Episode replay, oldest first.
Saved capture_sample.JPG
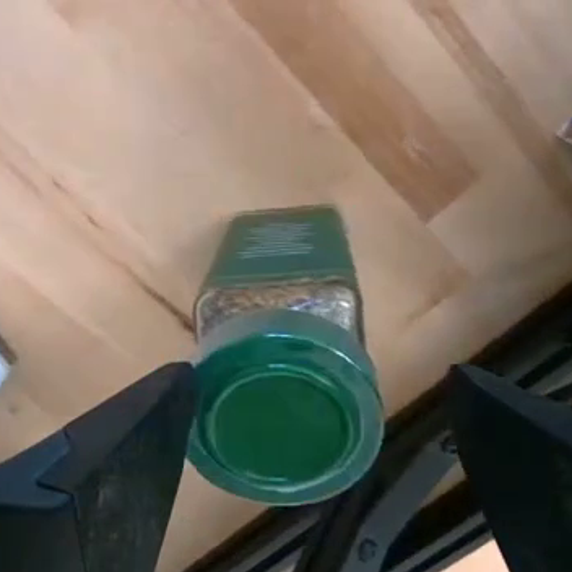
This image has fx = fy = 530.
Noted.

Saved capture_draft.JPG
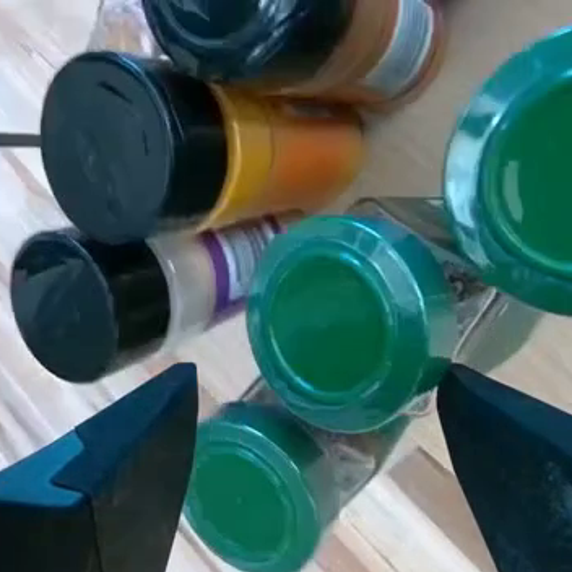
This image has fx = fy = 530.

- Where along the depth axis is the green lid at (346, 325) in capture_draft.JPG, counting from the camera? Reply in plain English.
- About 3.9 inches.
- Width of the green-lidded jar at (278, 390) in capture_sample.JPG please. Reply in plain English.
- I'd estimate 1.4 inches.
